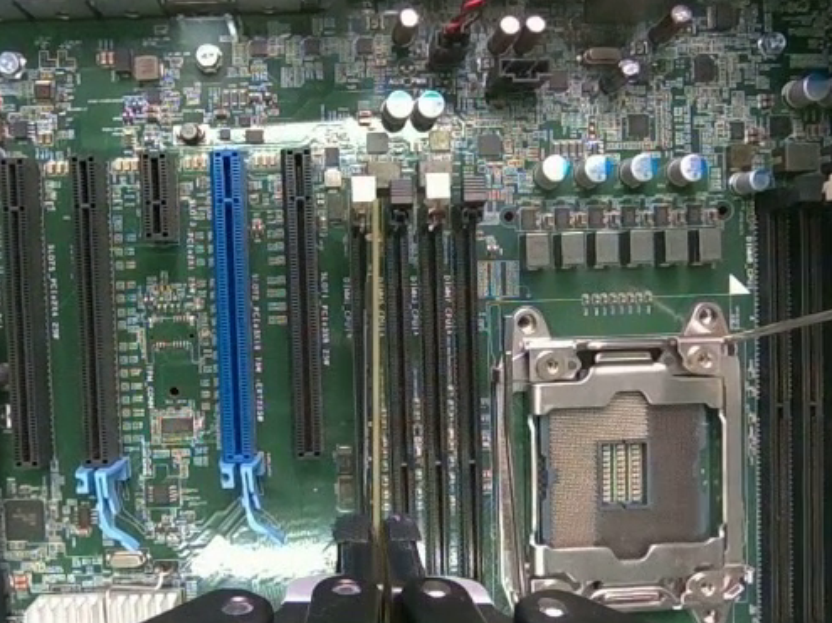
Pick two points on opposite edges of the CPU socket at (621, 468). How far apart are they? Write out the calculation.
Physical span ≈ 7.4 cm
Edges: (506, 472), (742, 465)
Span in pixels = √((742 - 506)² + (472 - 465)²) = 236 px
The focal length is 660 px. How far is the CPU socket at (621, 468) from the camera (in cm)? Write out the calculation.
Distance from the camera = focal length · physical span / span in pixels = 660 · 7.4 / 236 = 20.7 cm
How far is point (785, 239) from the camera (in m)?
0.201
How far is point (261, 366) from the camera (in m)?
0.200
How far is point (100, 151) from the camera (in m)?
0.197
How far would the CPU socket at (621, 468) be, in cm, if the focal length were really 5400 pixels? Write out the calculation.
Distance from the camera = focal length · physical span / span in pixels = 5400 · 7.4 / 236 = 169.3 cm
